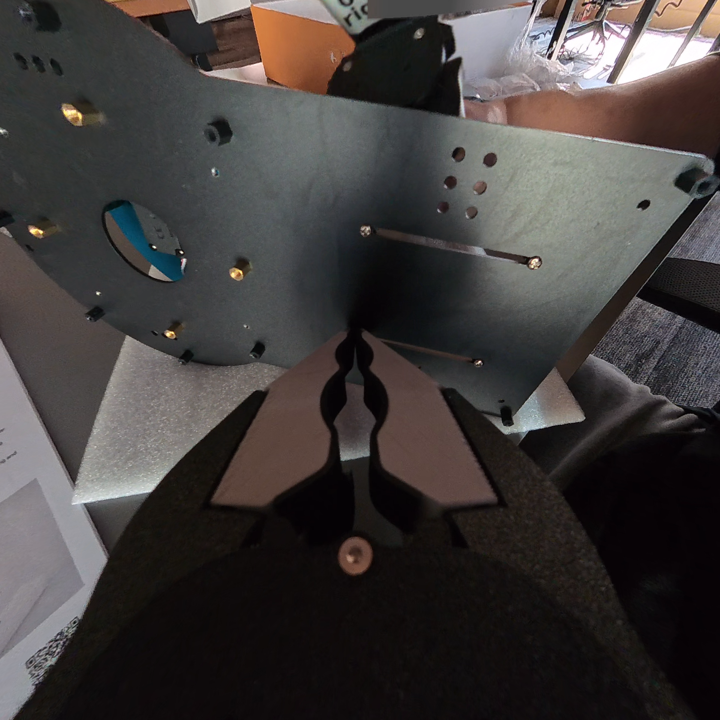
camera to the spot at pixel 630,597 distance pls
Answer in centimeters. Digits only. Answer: 18.9
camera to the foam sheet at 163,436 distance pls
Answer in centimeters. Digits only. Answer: 17.2
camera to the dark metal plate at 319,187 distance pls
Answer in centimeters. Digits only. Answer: 11.2
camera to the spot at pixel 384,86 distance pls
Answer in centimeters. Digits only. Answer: 16.4
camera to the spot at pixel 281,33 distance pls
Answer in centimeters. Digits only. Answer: 45.5
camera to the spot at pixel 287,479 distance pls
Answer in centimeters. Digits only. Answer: 6.8
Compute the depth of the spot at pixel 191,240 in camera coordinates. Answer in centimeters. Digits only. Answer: 13.8
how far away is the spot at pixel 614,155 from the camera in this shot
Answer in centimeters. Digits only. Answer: 8.9
